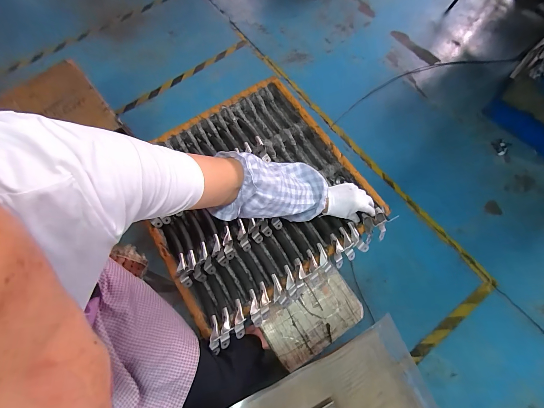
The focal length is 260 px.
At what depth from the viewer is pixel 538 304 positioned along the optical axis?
44.68 inches

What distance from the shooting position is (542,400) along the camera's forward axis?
3.323 ft

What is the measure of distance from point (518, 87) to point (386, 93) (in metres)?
0.585

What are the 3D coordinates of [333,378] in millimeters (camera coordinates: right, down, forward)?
(84, 239, 361)

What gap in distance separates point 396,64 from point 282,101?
1.110m

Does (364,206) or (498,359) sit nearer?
(364,206)

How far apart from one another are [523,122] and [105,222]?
71.48 inches

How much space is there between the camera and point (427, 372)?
1.022 meters

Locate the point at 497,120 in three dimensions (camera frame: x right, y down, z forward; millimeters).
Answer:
(1198, -440, 1398)

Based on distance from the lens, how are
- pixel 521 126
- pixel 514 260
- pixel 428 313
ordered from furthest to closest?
pixel 521 126 > pixel 514 260 > pixel 428 313

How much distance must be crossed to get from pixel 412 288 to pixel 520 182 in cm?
84.9

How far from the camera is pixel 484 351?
3.635 ft

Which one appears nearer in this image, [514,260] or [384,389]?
[384,389]

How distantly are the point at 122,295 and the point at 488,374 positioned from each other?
138.9 centimetres

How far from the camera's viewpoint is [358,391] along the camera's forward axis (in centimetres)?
35.4

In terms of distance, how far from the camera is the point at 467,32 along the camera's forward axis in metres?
1.844

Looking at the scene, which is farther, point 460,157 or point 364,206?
point 460,157

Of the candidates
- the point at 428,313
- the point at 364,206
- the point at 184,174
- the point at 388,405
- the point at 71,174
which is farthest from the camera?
the point at 428,313

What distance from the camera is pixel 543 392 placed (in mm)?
1023

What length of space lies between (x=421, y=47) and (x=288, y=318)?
71.77 inches

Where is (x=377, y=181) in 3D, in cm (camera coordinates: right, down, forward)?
(53.1, -11.3, 133.2)

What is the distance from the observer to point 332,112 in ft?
5.168

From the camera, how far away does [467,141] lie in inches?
56.99
